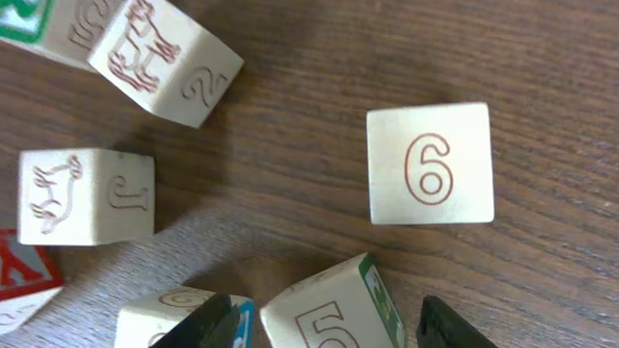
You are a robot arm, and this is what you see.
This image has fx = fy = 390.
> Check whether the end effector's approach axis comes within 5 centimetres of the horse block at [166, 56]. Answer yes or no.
No
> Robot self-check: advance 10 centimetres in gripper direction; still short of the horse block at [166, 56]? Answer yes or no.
No
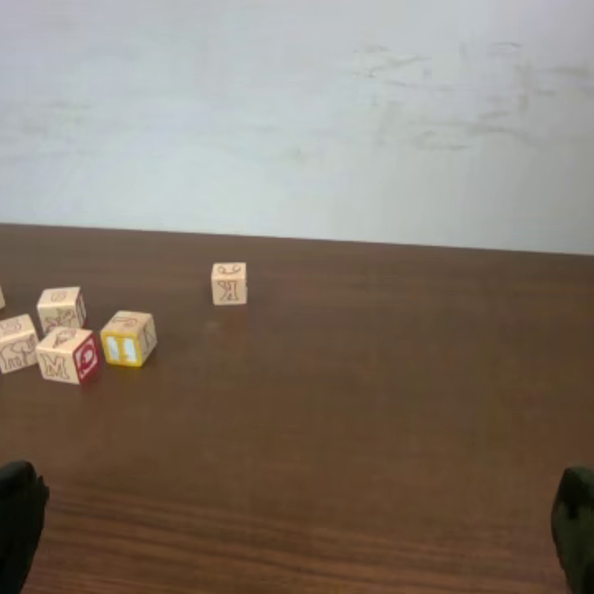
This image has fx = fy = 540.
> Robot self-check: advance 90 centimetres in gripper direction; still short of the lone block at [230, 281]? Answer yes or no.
No
